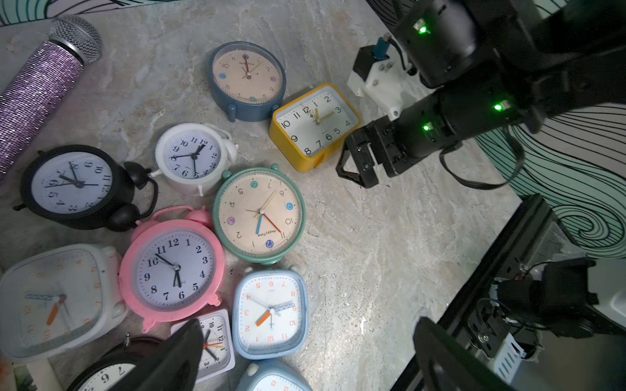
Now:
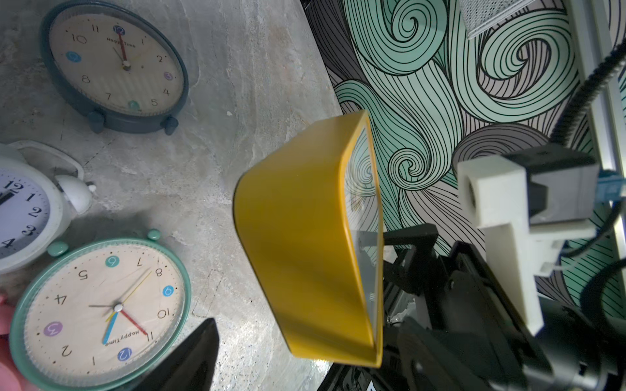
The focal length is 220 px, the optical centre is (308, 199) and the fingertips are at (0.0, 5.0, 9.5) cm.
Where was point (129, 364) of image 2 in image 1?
[273, 250]
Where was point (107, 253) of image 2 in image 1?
[250, 178]
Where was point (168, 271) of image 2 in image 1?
[287, 194]
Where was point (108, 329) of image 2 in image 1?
[258, 225]
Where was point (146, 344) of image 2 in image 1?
[281, 240]
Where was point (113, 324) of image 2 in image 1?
[260, 222]
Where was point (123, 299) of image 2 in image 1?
[263, 207]
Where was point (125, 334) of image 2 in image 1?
[268, 230]
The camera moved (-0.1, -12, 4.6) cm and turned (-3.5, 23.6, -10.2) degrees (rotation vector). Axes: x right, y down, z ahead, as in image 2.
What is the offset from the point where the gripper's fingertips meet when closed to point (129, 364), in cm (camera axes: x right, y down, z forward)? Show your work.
In image 1: (273, 250)
Lens distortion: small
Without the rotation = (273, 250) rotated by (3.5, -23.6, 10.2) degrees = (159, 227)
Disparity in y = 227 − 364 = -137 px
Pixels from centre = 227 − 199 = 28 px
Depth = (focal length × move down − pixels from centre × move ahead) / disparity = (220 × (-12) − 28 × 4.6) / (-137) = (-2640 − 128.8) / (-137) = -2768.8 / (-137) = 20.2 cm
Right of the camera ≈ -16.5 cm
Down from the camera ≈ 14.2 cm
Offset = (right, down, depth) − fingertips = (-16.5, 14.2, 20.2) − (0.0, 5.0, 9.5) = (-16.5, 9.2, 10.7) cm
Would the fingertips close on that exact spot? no
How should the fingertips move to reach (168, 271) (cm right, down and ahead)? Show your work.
In image 1: (287, 194)
Lens distortion: small
Without the rotation = (287, 194) rotated by (3.5, -23.6, 10.2) degrees = (189, 166)
Disparity in y = 166 − 271 = -105 px
Pixels from centre = 166 − 199 = -33 px
Depth = (focal length × move down − pixels from centre × move ahead) / disparity = (220 × (-12) − (-33) × 4.6) / (-105) = (-2640 − (-151.8)) / (-105) = -2488.2 / (-105) = 23.7 cm
Right of the camera ≈ -15.2 cm
Down from the camera ≈ 7.3 cm
Offset = (right, down, depth) − fingertips = (-15.2, 7.3, 23.7) − (0.0, 5.0, 9.5) = (-15.2, 2.3, 14.2) cm
Would the fingertips close on that exact spot? no
